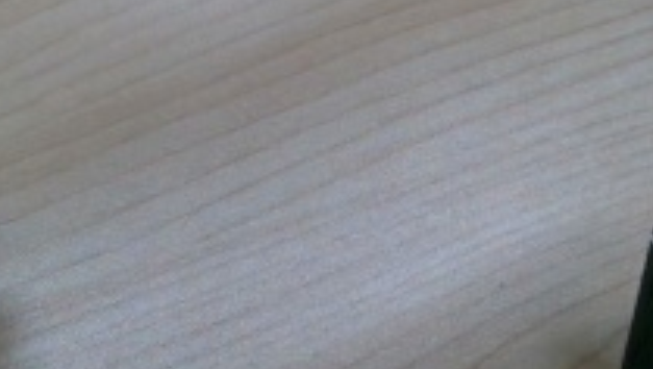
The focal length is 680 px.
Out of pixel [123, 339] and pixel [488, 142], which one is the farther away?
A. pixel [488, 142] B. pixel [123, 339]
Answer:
A
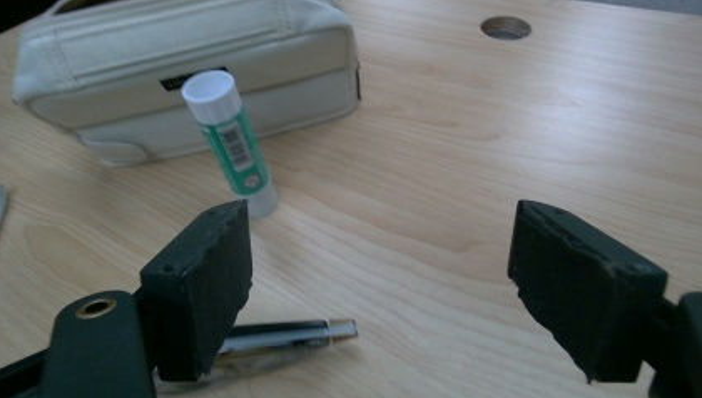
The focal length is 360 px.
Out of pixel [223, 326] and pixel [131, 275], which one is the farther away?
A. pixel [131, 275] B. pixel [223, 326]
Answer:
A
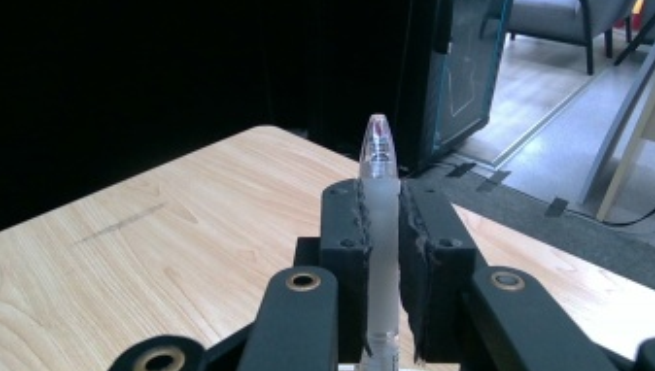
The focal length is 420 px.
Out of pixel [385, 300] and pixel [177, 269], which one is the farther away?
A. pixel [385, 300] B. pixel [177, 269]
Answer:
B
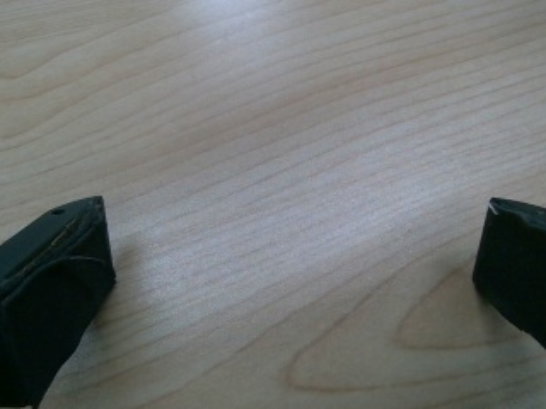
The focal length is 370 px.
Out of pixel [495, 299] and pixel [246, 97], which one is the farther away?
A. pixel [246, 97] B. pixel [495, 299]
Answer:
A
